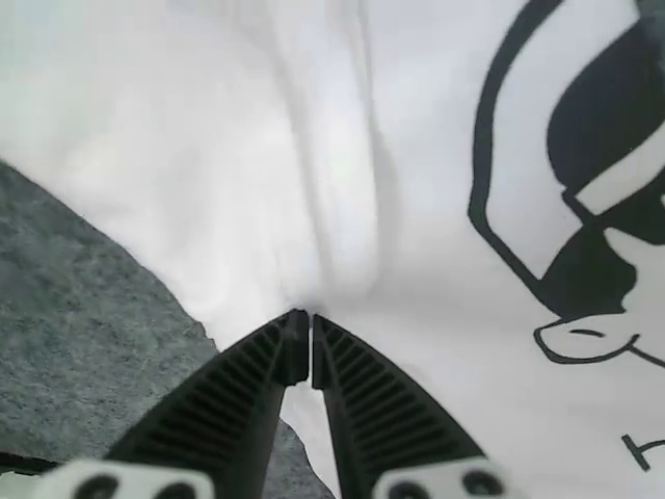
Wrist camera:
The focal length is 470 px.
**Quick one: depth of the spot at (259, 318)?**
I'd estimate 6.0 inches.

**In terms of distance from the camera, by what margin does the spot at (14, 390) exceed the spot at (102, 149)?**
Around 2.8 inches deeper.

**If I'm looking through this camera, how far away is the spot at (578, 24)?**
3.9 inches, roughly.

